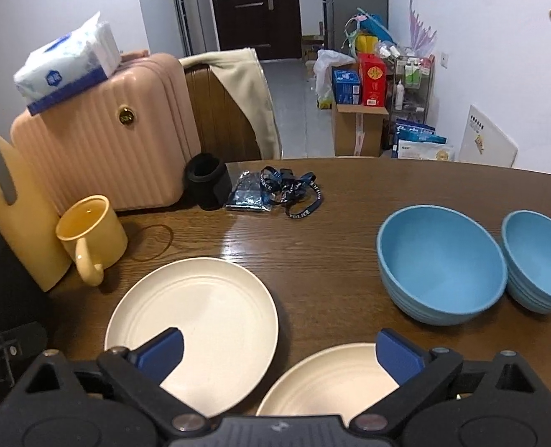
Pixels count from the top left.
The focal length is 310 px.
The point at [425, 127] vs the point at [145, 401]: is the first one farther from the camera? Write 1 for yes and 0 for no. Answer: 1
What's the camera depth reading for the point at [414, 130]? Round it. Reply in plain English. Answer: About 172 cm.
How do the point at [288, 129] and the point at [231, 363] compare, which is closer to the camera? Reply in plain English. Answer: The point at [231, 363] is closer.
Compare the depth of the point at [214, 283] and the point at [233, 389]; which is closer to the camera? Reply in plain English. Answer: That's the point at [233, 389].
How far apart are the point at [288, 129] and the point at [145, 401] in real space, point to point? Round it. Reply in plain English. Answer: Roughly 254 cm.
